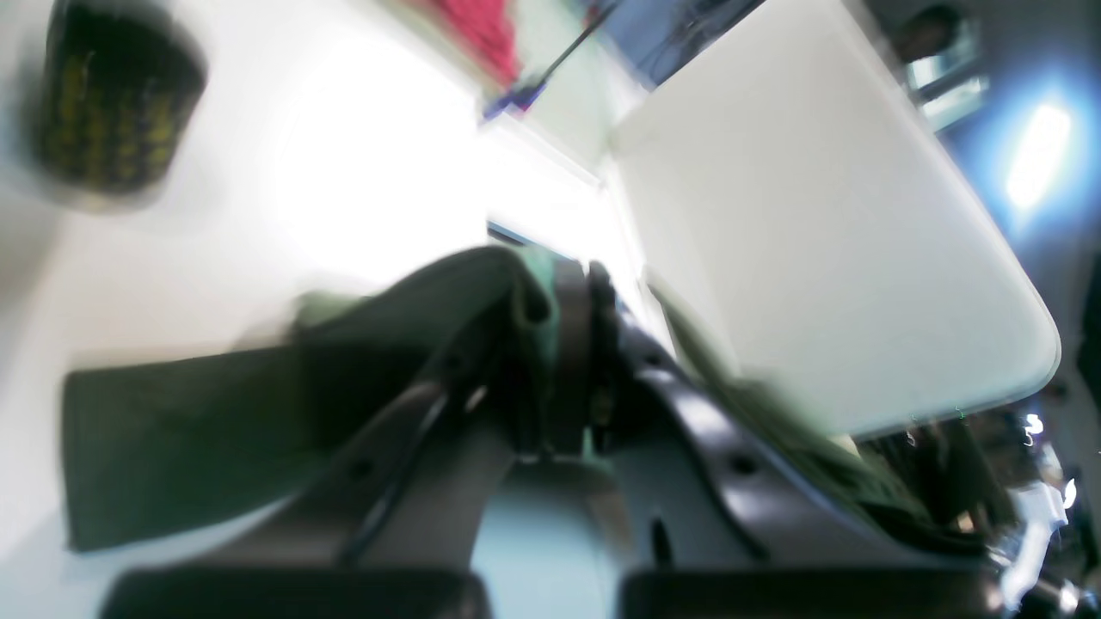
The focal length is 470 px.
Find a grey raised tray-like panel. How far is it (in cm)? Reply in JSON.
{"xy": [817, 214], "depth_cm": 72.3}
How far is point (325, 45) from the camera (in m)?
0.511
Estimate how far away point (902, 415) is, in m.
0.631
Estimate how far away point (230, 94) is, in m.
0.403
